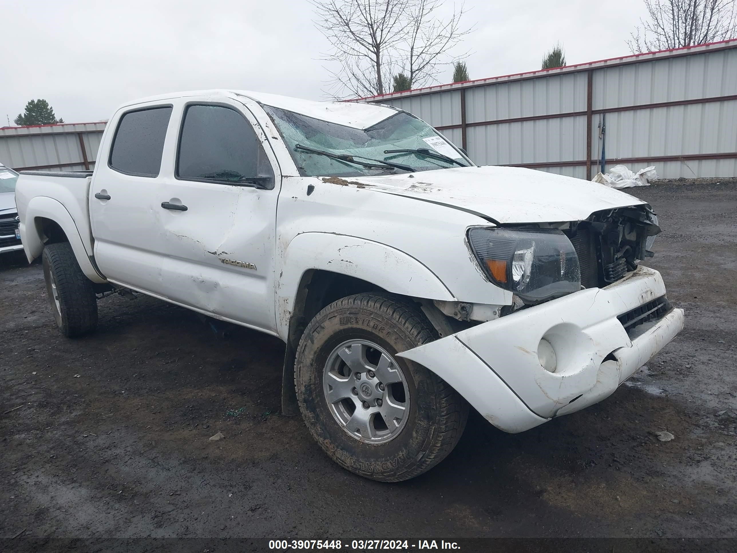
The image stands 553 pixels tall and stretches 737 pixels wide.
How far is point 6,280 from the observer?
27.0 ft

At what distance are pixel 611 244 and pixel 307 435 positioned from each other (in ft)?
6.32

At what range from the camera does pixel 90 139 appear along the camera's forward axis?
18422 mm

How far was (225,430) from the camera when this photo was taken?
10.4 ft

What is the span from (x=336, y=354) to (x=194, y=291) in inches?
49.8

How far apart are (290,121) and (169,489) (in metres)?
2.06

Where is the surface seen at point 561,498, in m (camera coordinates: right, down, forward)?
(0.85, 0.98, 2.39)

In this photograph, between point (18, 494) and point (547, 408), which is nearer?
point (547, 408)

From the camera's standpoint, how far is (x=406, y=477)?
242cm

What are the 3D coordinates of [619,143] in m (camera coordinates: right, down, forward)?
(6.69, -3.53, 14.46)

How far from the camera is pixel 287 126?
3.09 m

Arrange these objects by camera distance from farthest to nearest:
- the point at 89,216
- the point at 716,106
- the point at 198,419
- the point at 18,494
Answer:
the point at 716,106 > the point at 89,216 > the point at 198,419 > the point at 18,494

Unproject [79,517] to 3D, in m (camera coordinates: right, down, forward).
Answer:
(-1.29, 1.08, 2.43)

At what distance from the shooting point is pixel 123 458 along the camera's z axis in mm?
2924

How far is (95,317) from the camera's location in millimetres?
4867

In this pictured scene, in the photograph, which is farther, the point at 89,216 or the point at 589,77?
the point at 589,77

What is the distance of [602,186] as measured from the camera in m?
3.23

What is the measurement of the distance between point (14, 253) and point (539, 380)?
10650mm

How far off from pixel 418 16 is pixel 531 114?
8448 millimetres

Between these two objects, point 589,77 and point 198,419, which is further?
point 589,77

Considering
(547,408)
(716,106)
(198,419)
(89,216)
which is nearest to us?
(547,408)

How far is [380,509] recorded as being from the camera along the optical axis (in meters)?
2.38

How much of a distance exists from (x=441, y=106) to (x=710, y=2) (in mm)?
12882
